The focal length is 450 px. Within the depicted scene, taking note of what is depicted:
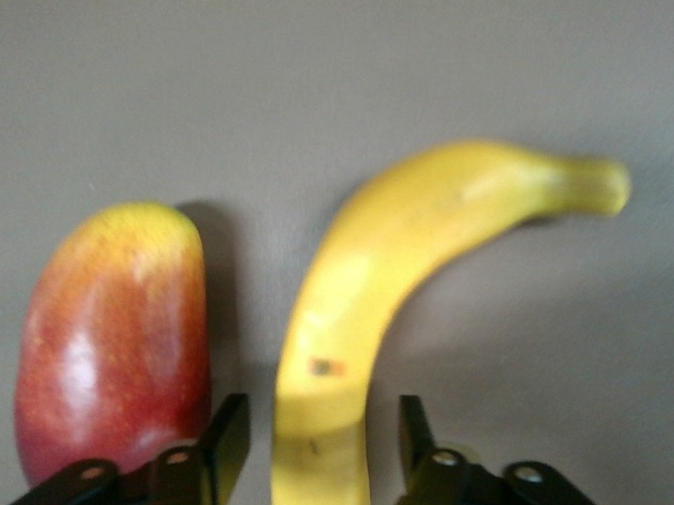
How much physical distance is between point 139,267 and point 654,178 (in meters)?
0.180

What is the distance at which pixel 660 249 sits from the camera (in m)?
0.155

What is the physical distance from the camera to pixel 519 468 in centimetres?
10.7

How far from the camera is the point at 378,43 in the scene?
173 millimetres

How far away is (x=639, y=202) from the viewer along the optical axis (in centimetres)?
15.6

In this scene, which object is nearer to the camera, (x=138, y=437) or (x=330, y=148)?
(x=138, y=437)

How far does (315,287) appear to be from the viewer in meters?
0.147

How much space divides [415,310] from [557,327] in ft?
0.173

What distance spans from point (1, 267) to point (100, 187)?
2.48 inches

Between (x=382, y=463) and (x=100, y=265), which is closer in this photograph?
(x=100, y=265)

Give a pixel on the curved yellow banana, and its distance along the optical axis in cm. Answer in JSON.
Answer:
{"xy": [370, 328], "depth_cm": 14.2}

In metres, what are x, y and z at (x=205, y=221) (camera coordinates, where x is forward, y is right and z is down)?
(0.189, -0.055, -0.013)

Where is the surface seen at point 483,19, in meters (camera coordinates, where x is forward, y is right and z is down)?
(0.165, 0.054, -0.087)

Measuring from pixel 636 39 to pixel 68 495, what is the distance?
217mm

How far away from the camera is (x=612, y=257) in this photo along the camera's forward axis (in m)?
0.159

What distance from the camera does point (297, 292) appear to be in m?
0.182

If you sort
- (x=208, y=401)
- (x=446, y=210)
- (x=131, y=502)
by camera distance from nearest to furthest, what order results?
(x=131, y=502)
(x=446, y=210)
(x=208, y=401)

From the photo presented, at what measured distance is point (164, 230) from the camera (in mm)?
153
